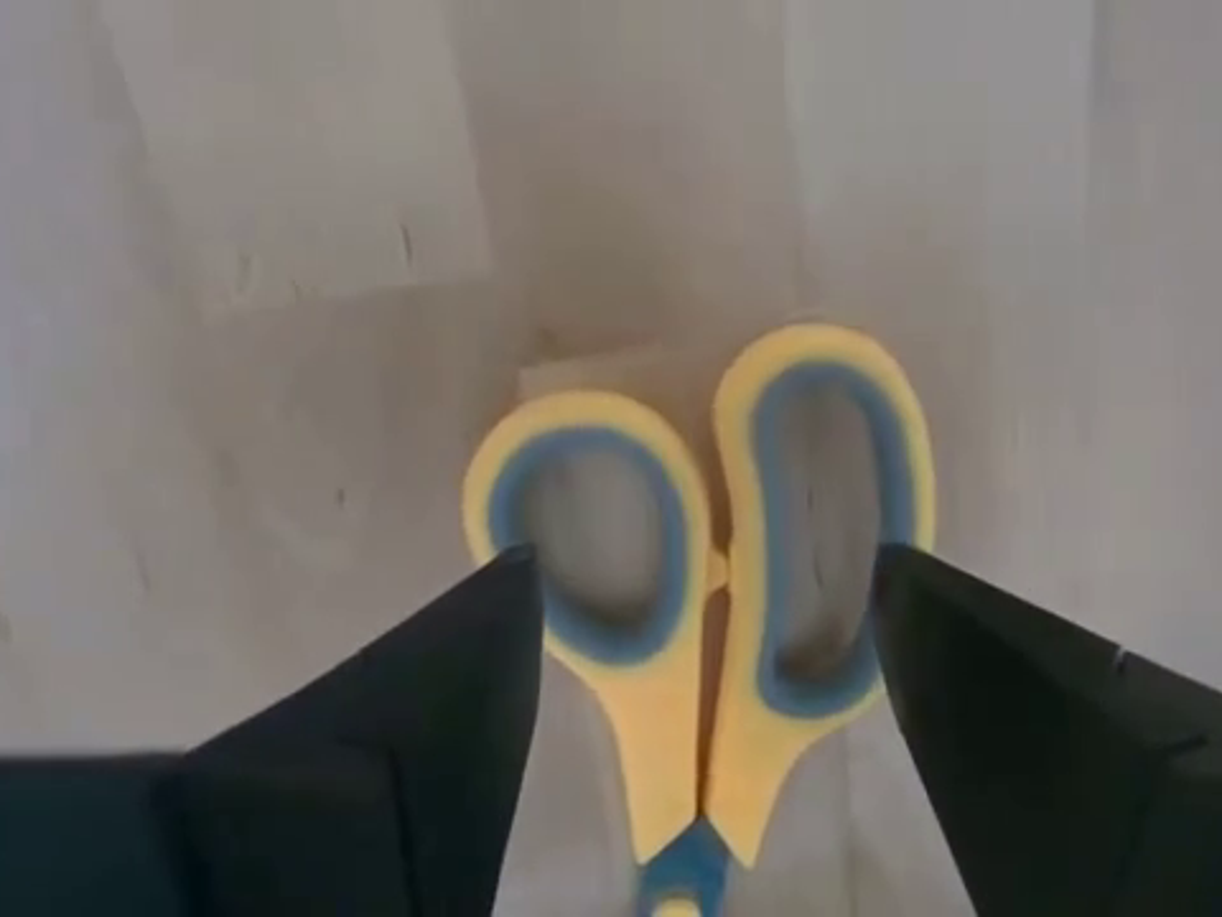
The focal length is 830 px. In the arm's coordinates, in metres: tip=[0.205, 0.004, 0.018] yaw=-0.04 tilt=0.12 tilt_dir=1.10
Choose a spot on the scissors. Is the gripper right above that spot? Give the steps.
Scissors: at (698, 574)
Spot straight below the gripper: (675, 526)
Error right in the picture: about 0.004 m
Error up in the picture: about -0.008 m
Picture right, in the arm's axes = (cos(yaw), sin(yaw)) = (cos(-0.04), sin(-0.04)) = (0.999, -0.040)
Picture up, in the arm's axes = (-sin(yaw), cos(yaw)) = (0.040, 0.999)
Move = error right * picture right + error up * picture up = 0.004 * (0.999, -0.040) + (-0.008) * (0.040, 0.999) = (0.004, -0.008) m
New position = tip + move = (0.205, 0.004) + (0.004, -0.008) = (0.209, -0.004) m
Length of the move = sqrt(0.004^2 + (-0.008)^2) = 0.009 m
Lined up (within 0.02 m)? 0.009 < 0.02, so yes
